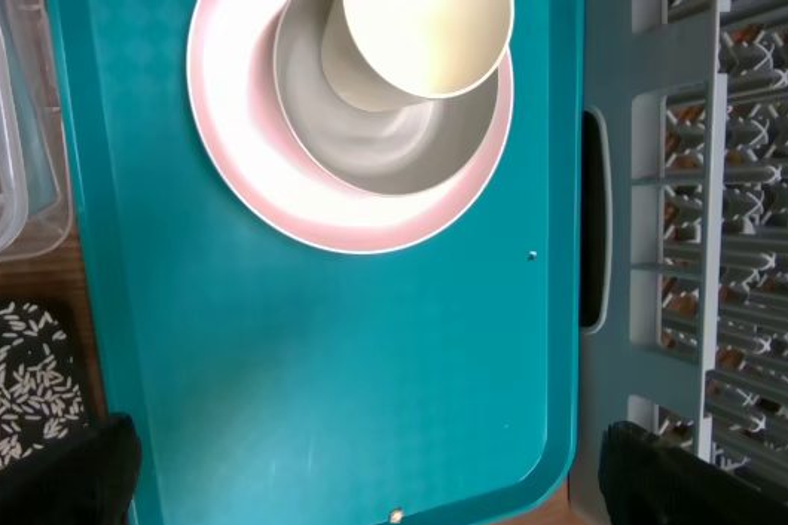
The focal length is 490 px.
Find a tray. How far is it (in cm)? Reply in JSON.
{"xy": [342, 385], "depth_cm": 30.7}
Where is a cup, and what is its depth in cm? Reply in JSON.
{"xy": [411, 51], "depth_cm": 19.5}
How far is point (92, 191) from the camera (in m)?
0.238
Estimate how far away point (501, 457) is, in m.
0.355
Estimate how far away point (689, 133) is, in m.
0.340
